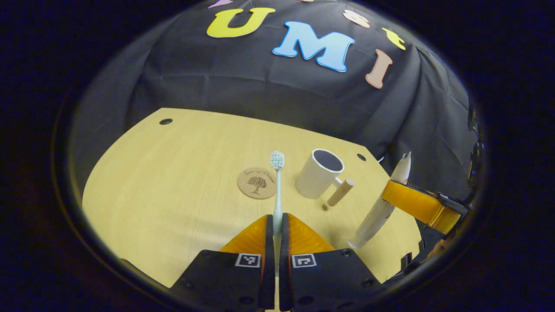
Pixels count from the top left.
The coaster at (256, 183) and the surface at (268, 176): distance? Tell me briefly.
Estimated: 4.2 centimetres.

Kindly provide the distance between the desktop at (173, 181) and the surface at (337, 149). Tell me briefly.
My estimate is 65.2 centimetres.

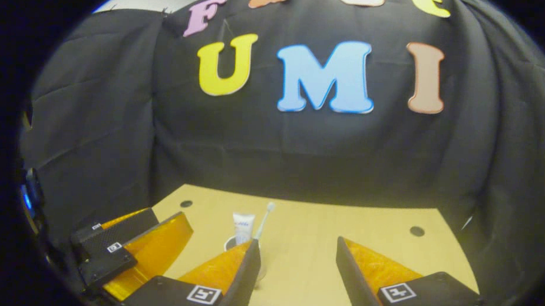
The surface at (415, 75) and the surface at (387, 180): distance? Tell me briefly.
Estimated: 49.6 centimetres.

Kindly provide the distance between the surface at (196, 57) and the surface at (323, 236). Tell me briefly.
My estimate is 106.7 centimetres.

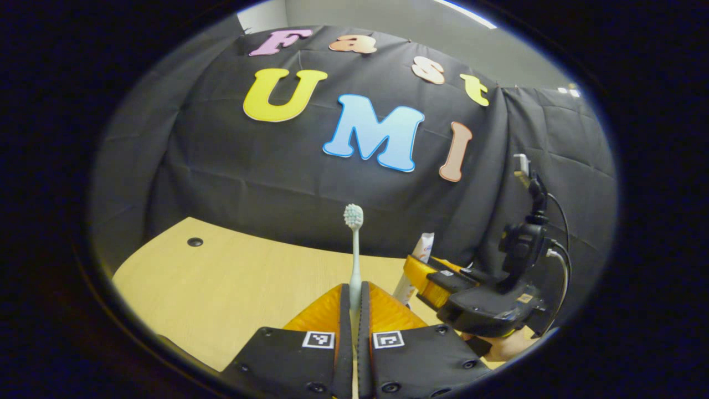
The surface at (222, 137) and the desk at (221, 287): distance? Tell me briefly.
Estimated: 72.1 centimetres.

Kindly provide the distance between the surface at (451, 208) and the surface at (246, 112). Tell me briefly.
My estimate is 117.3 centimetres.

